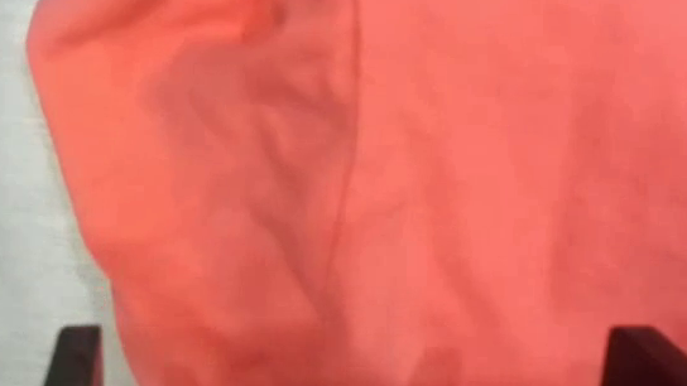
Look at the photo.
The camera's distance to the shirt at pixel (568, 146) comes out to 21.2 cm.
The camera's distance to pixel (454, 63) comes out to 20.6 cm.
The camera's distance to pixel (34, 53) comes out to 23.6 cm.
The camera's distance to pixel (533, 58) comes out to 20.8 cm.
